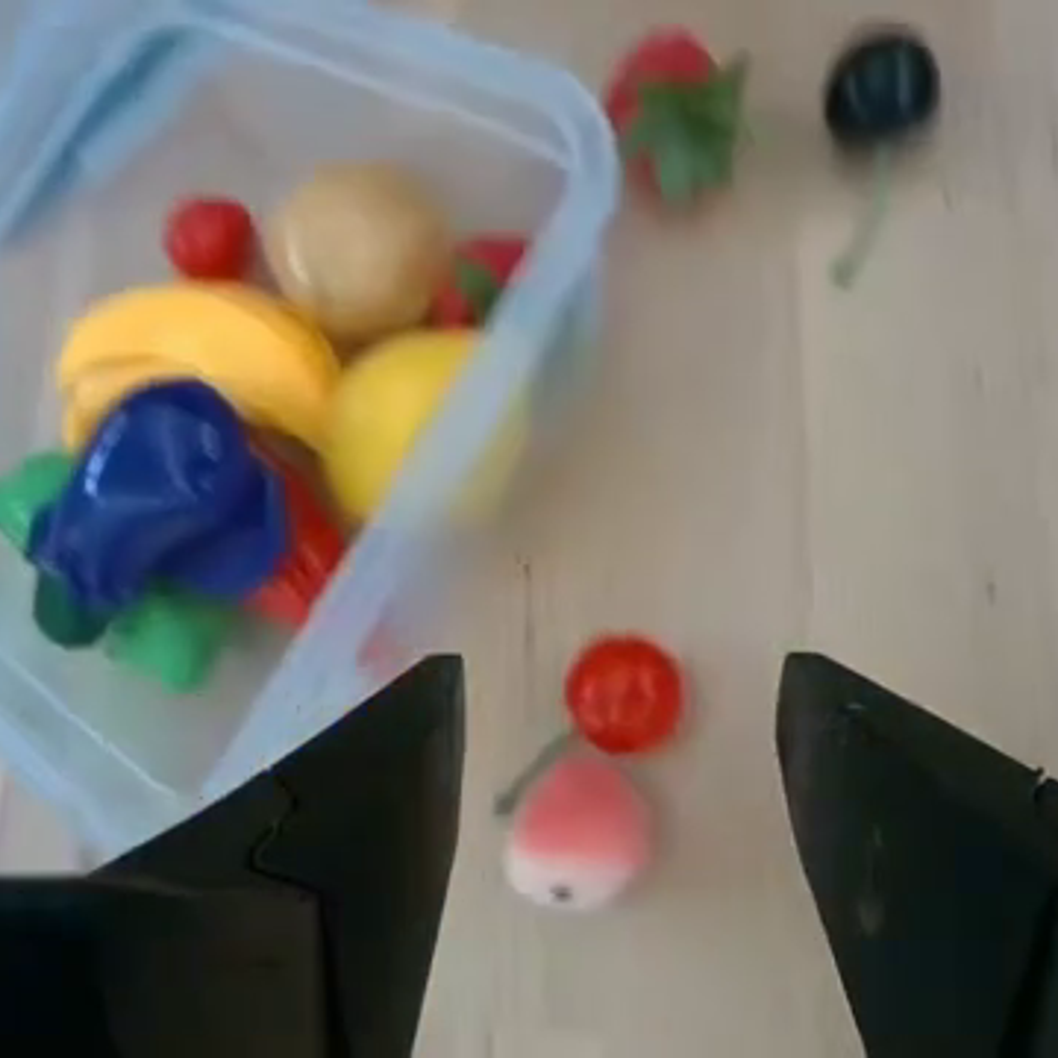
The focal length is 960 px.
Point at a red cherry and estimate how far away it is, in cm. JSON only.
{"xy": [624, 692], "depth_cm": 19.8}
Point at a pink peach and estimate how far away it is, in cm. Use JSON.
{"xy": [574, 836], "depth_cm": 18.9}
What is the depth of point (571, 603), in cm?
22.5
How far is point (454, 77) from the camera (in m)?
0.193
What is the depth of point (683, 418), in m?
0.227
